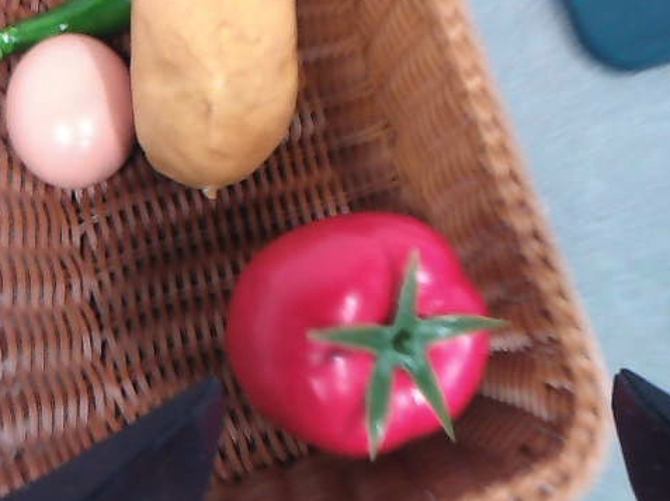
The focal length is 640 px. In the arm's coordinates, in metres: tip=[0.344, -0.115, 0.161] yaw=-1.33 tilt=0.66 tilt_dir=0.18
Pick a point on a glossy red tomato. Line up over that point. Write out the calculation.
Glossy red tomato: at (360, 330)
Spot straight below the gripper: (414, 407)
Offset right in the picture ≈ -0.016 m
Offset up in the picture ≈ 0.020 m
Picture right, in the arm's axes = (cos(yaw), sin(yaw)) = (cos(-1.33), sin(-1.33)) = (0.238, -0.971)
Picture up, in the arm's axes = (-sin(yaw), cos(yaw)) = (0.971, 0.238)
Move = offset right × picture right + offset up × picture up = -0.016 × (0.238, -0.971) + 0.020 × (0.971, 0.238) = (0.016, 0.020) m
Target = tip + move = (0.344, -0.115) + (0.016, 0.020) = (0.360, -0.095) m
Length of the move = √(0.016² + 0.020²) = 0.026 m
Lined up before the move (within 0.02 m)? 0.026 ≥ 0.02, so no
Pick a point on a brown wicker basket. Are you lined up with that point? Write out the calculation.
Brown wicker basket: at (514, 195)
Spot straight below the gripper: (414, 407)
Offset right in the picture ≈ 0.035 m
Offset up in the picture ≈ 0.070 m
Picture right, in the arm's axes = (cos(yaw), sin(yaw)) = (cos(-1.33), sin(-1.33)) = (0.238, -0.971)
Picture up, in the arm's axes = (-sin(yaw), cos(yaw)) = (0.971, 0.238)
Move = offset right × picture right + offset up × picture up = 0.035 × (0.238, -0.971) + 0.070 × (0.971, 0.238) = (0.076, -0.017) m
Target = tip + move = (0.344, -0.115) + (0.076, -0.017) = (0.420, -0.132) m
Length of the move = √(0.076² + (-0.017)²) = 0.078 m
Lined up (within 0.02 m)? 0.078 ≥ 0.02, so no
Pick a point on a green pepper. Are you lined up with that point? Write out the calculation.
Green pepper: at (99, 9)
Spot straight below the gripper: (414, 407)
Offset right in the picture ≈ -0.121 m
Offset up in the picture ≈ 0.152 m
Picture right, in the arm's axes = (cos(yaw), sin(yaw)) = (cos(-1.33), sin(-1.33)) = (0.238, -0.971)
Picture up, in the arm's axes = (-sin(yaw), cos(yaw)) = (0.971, 0.238)
Move = offset right × picture right + offset up × picture up = -0.121 × (0.238, -0.971) + 0.152 × (0.971, 0.238) = (0.119, 0.154) m
Target = tip + move = (0.344, -0.115) + (0.119, 0.154) = (0.463, 0.039) m
Length of the move = √(0.119² + 0.154²) = 0.195 m
Lined up (within 0.02 m)? 0.195 ≥ 0.02, so no
